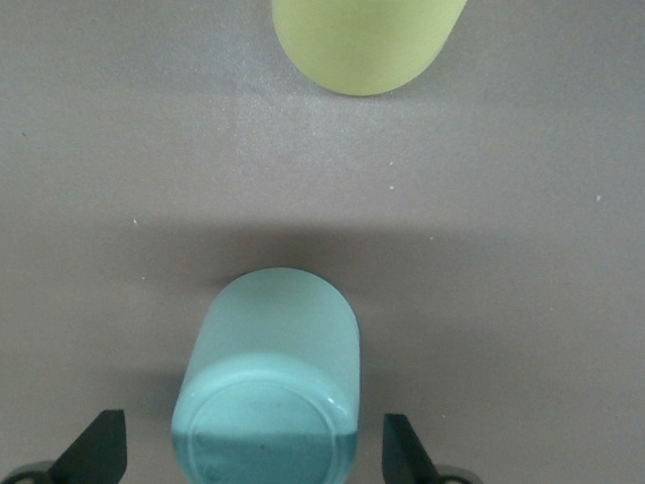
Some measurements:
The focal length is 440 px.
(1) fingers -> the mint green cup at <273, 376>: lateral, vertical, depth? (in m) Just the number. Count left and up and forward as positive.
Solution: (-0.007, 0.033, -0.038)
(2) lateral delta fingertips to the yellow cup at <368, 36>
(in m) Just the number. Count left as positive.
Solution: -0.035
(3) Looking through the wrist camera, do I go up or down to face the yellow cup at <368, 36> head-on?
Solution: up
